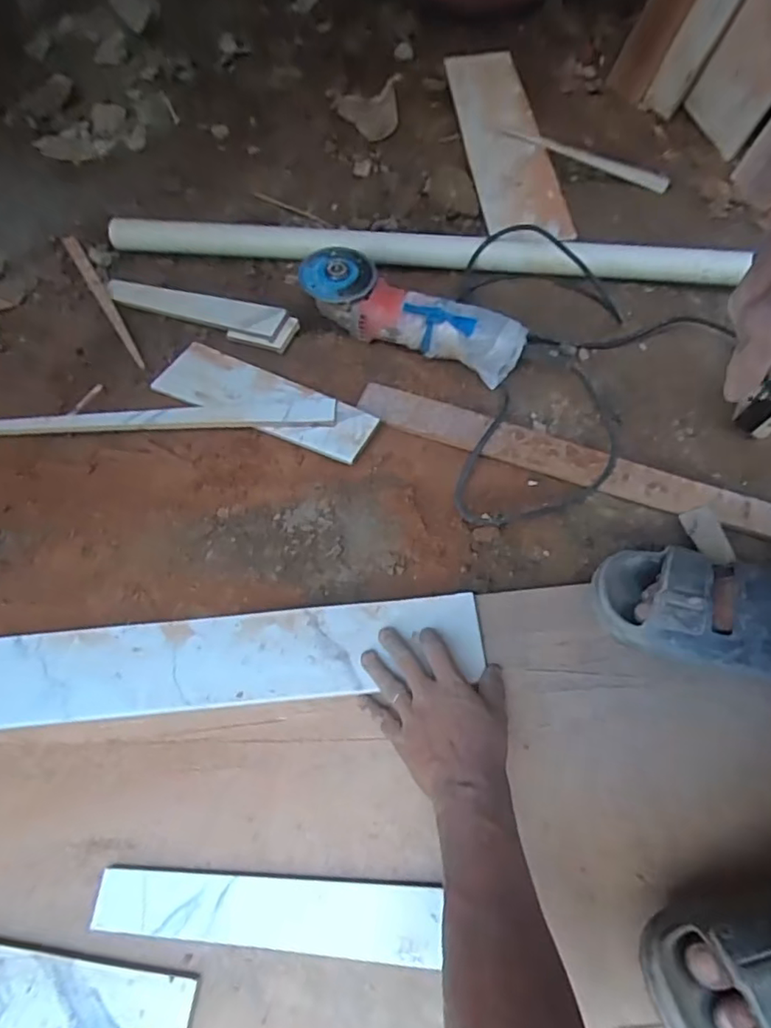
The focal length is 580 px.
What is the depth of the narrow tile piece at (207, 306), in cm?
78.2
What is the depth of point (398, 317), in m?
0.68
